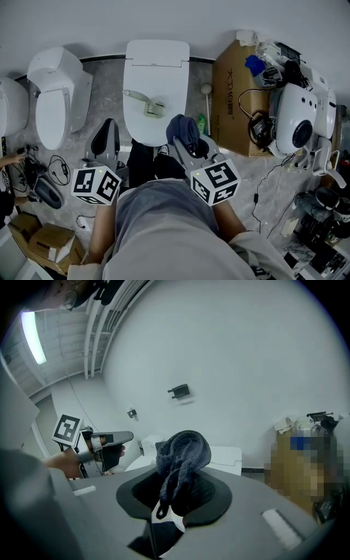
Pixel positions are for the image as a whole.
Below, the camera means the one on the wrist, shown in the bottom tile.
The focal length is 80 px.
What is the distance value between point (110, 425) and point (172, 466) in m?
2.67

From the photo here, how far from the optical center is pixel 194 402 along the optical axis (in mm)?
759

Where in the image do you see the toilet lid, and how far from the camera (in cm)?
[227, 457], 55.4 cm

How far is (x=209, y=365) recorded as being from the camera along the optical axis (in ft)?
1.72

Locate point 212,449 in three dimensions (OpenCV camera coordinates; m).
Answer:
(0.343, 0.247, 0.696)

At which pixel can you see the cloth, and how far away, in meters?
[184, 452], 0.085 meters

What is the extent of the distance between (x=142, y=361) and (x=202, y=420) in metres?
1.00

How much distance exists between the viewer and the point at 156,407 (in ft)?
3.54

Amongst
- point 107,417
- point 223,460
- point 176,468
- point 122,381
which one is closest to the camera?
point 176,468

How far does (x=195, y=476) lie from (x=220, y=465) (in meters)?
0.61

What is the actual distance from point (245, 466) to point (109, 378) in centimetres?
303.8

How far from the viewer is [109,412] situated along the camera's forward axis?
6.579ft

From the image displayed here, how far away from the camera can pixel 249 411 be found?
507 millimetres

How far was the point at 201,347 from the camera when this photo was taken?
485 mm

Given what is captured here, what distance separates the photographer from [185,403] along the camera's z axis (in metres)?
0.82

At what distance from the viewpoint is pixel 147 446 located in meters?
1.07

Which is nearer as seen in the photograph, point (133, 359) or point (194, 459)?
point (194, 459)

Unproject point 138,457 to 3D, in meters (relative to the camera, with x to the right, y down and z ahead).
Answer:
(-0.515, 0.500, 1.065)

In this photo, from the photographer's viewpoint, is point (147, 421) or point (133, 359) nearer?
point (133, 359)
